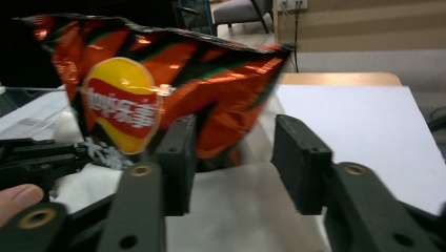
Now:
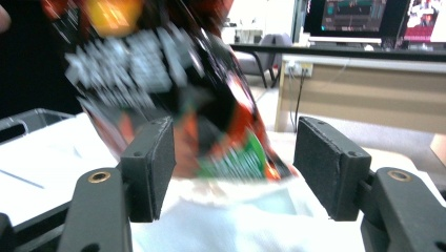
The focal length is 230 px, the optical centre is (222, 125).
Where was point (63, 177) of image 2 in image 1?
hidden
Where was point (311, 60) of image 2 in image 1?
out of view
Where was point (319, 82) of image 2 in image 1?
[315, 13]
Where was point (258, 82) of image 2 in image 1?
[258, 28]
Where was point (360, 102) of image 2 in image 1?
[363, 28]
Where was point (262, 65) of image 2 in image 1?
[260, 8]
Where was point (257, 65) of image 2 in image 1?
[254, 9]
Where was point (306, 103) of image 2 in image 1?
[304, 40]
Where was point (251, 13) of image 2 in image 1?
out of view
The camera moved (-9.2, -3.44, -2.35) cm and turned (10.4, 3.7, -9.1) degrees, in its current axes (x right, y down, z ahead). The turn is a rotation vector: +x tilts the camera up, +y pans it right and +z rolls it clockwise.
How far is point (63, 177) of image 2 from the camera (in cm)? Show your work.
In image 1: hidden, so can't triangulate
Estimated depth ≈ 39.2 cm
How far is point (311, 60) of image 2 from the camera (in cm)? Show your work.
In image 1: out of view, so can't triangulate
Estimated depth ≈ 141.4 cm
